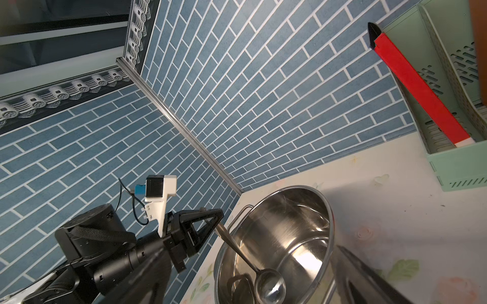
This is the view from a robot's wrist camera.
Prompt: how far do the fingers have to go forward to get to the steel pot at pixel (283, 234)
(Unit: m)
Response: That'd be 0.262 m.

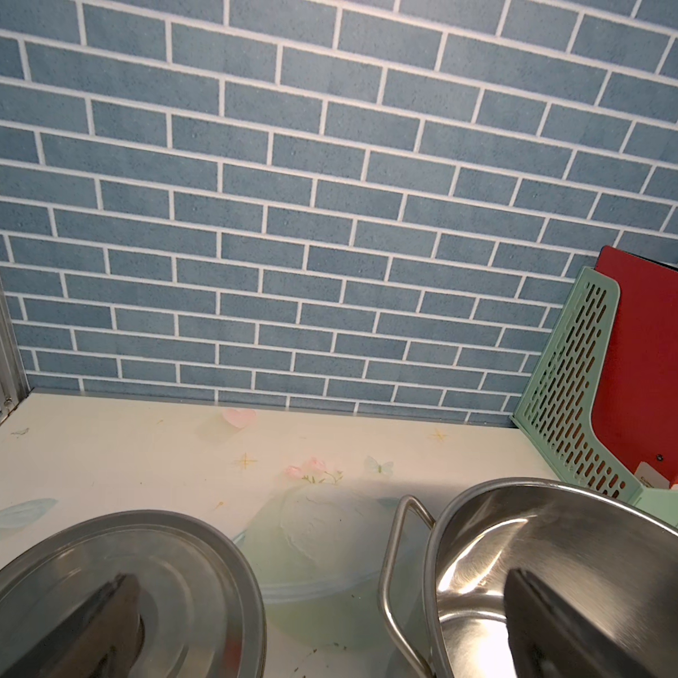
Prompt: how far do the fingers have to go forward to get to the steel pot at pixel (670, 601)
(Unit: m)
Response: That'd be 0.118 m.

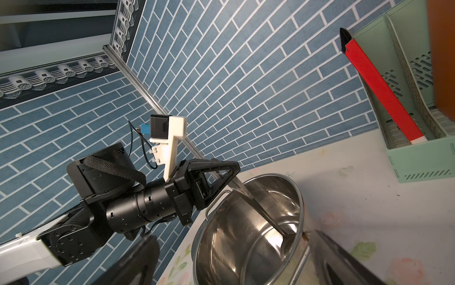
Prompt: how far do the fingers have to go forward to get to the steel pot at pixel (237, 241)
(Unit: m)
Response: That'd be 0.231 m.

